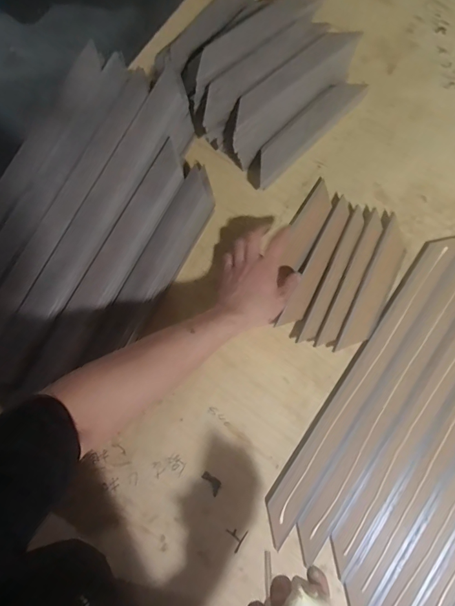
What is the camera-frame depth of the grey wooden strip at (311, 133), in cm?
58.9
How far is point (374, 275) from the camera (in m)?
0.552
